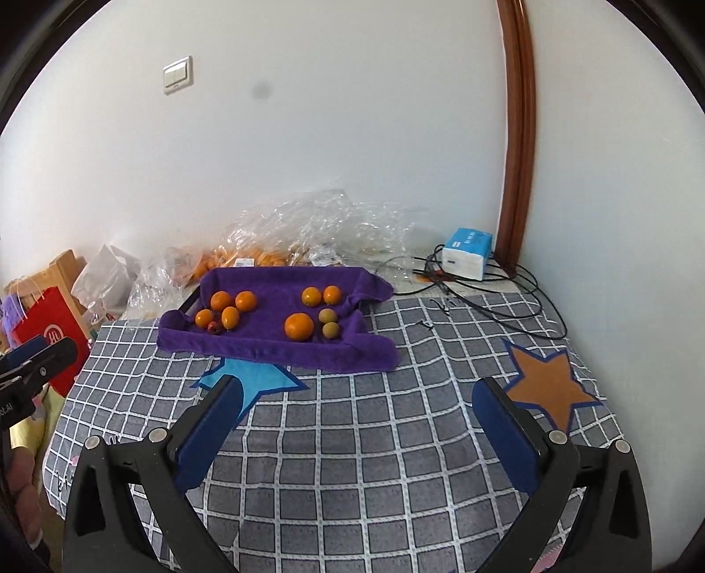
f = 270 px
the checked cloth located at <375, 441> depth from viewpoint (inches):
10.4
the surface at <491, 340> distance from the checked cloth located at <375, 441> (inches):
9.1
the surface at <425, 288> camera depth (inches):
19.3
